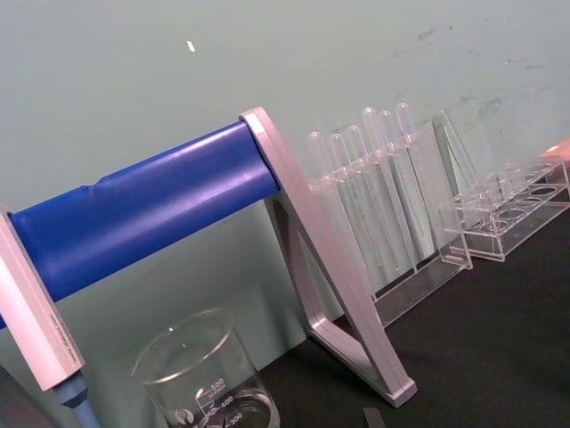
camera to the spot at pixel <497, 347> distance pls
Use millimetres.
369 mm

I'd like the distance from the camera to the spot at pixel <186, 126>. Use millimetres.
451 mm

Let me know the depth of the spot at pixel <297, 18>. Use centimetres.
49.5 cm

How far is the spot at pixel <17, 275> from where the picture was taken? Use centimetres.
20.9 cm

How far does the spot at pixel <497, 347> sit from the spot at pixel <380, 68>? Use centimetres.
42.0 cm

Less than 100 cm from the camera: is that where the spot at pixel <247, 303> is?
Yes

